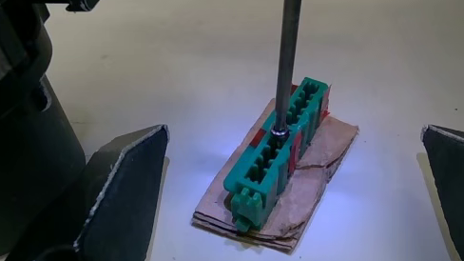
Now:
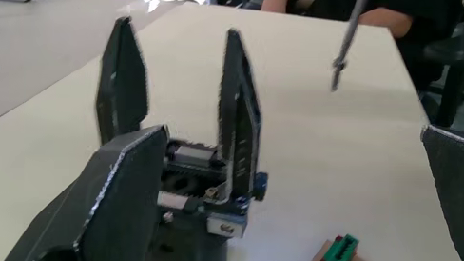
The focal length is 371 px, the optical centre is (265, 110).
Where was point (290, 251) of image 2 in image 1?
[204, 127]
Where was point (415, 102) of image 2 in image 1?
out of view
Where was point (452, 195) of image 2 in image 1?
on the gripper
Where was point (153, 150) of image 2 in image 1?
on the gripper
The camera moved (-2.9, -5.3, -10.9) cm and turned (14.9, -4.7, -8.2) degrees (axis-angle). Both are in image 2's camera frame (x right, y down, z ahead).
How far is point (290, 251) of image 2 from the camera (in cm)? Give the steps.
In image 1: (204, 127)
Lens distortion: small
With the camera's turn undone = (204, 127) rotated by (-14.9, 4.7, 8.2) degrees = (224, 219)
Parallax in x = 224 − 290 = -66 px
Pixels from centre = 224 − 265 = -41 px
Depth = (focal length × move right − pixels from centre × move ahead) ÷ parallax = (371 × (-2.9) − (-41) × (-10.9)) ÷ (-66) = (-1075.9 − 446.9) ÷ (-66) = -1522.8 ÷ (-66) = 23.1 cm
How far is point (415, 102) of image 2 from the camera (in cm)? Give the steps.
In image 1: out of view, so can't triangulate
Depth by eye ≈ 42.1 cm
